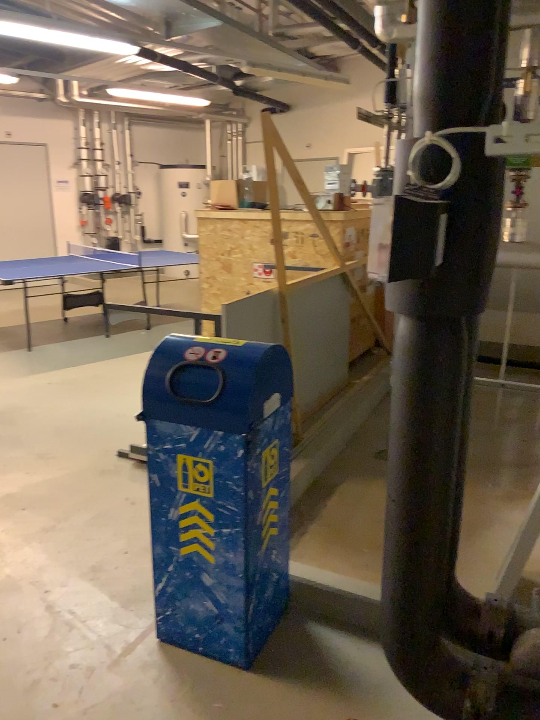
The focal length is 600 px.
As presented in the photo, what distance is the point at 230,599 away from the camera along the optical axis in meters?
1.94

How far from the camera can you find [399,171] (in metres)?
1.14

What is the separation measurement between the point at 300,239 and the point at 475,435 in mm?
1863

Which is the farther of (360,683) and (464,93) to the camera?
(360,683)

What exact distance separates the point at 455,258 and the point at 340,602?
59.1 inches

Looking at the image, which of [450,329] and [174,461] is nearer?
[450,329]

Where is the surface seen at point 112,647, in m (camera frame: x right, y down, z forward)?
(-0.54, 1.02, 2.07)

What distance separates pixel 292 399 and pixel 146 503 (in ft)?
5.13

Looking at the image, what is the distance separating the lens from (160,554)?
6.64ft

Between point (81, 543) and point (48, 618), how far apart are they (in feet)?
1.60

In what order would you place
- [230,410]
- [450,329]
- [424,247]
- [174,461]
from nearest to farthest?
[424,247] → [450,329] → [230,410] → [174,461]

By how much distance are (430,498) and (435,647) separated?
1.56ft

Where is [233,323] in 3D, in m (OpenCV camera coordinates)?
(-0.20, -0.16, 3.37)

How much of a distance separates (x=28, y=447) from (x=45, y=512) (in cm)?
85

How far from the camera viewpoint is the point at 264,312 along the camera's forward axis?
3.55 m

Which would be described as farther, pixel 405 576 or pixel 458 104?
pixel 405 576

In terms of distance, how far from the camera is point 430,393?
4.23 ft

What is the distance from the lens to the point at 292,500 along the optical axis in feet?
10.1

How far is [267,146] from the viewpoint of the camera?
3344 mm

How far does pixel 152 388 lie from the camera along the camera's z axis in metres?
1.87

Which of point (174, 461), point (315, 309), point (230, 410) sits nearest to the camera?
point (230, 410)

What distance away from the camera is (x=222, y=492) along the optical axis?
6.03ft

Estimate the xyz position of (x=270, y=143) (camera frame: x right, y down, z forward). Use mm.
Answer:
(7, -1168, 3340)
